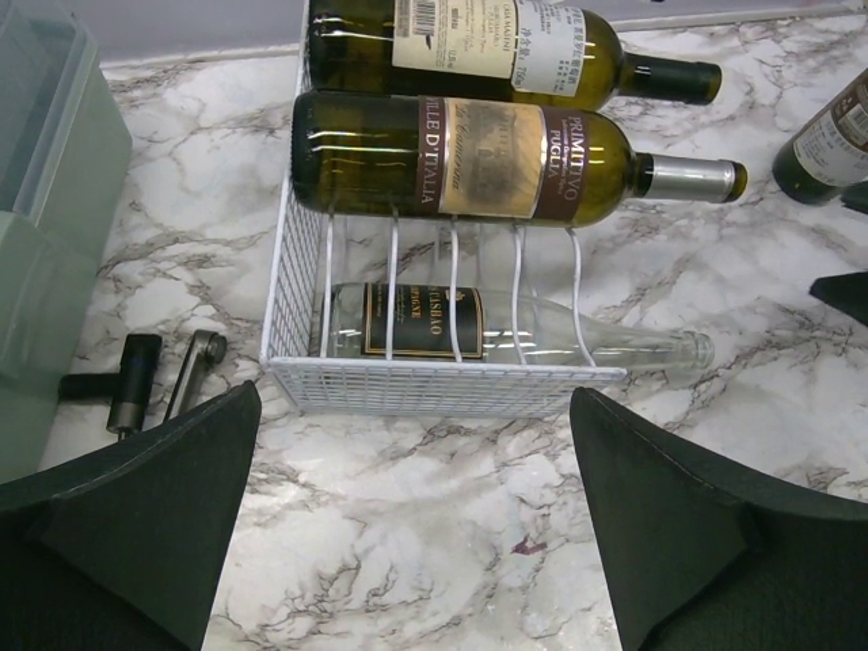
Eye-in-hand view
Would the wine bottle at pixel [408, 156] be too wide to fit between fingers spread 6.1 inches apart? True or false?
False
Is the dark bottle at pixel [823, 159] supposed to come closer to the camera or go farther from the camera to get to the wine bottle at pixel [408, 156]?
Closer
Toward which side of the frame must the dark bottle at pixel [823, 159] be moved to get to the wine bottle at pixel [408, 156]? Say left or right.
Left
